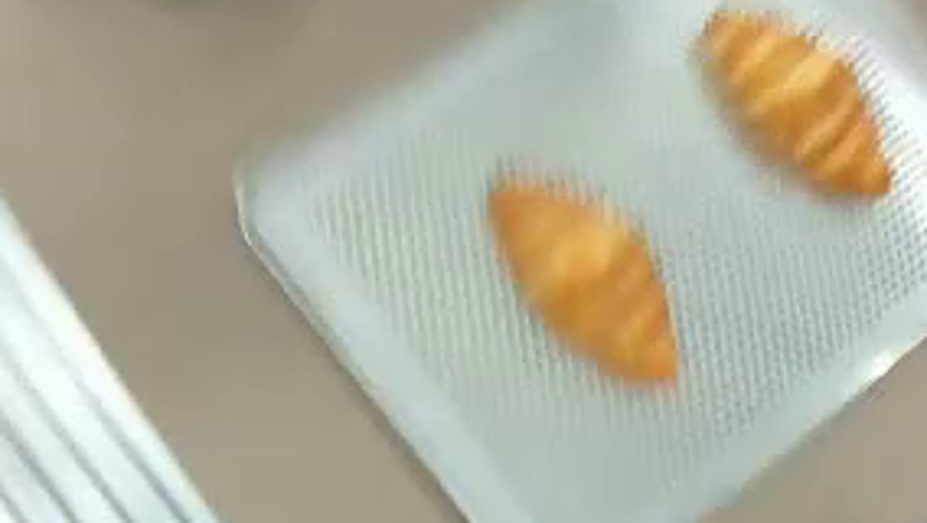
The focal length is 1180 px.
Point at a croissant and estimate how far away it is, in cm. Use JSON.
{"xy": [798, 96], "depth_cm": 65.2}
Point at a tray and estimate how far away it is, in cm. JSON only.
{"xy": [579, 472], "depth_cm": 66.0}
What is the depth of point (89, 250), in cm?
61.4
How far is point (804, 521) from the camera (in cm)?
68.9
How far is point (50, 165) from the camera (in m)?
0.612
